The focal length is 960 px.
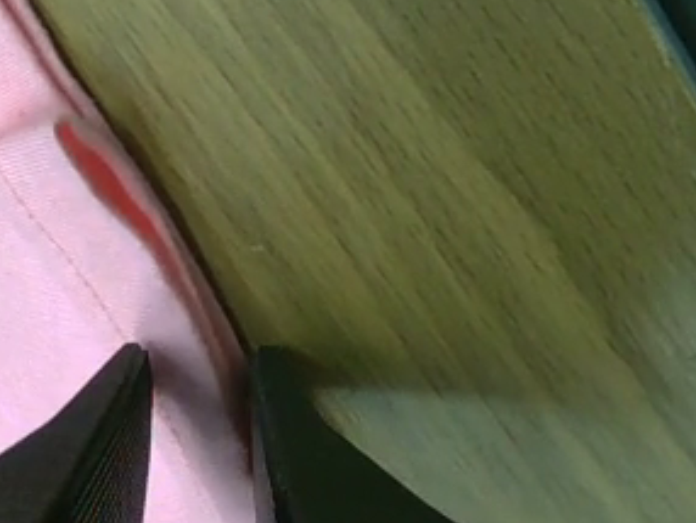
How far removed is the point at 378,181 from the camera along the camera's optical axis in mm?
132

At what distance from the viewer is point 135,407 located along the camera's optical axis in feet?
0.403

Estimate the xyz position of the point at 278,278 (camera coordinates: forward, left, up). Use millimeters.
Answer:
(144, 11, -3)

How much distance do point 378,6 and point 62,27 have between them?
0.158 ft

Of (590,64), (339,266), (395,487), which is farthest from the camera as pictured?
(339,266)

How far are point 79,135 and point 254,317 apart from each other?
3.9cm

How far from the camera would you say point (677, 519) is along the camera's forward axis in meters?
0.141

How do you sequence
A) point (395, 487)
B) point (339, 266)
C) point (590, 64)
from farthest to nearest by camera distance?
point (339, 266) > point (590, 64) > point (395, 487)

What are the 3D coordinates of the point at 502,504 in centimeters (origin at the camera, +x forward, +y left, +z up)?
(14.9, -2.3, -3.7)

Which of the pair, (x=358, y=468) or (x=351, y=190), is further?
(x=351, y=190)

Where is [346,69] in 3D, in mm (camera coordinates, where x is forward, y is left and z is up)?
(126, 0, 25)

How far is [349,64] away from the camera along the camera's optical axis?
12.6 cm

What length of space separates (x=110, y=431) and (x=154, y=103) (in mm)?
53

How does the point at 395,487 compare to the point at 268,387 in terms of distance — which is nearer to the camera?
the point at 395,487

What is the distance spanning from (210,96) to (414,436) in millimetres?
60

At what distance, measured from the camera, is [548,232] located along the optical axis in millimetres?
128

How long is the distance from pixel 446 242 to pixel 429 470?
39 mm

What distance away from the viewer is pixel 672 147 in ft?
0.390

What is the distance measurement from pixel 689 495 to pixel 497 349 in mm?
33

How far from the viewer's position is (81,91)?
139mm

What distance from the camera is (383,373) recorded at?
0.145 meters

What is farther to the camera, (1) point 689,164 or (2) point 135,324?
(2) point 135,324

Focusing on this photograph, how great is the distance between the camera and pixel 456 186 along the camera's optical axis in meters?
0.129
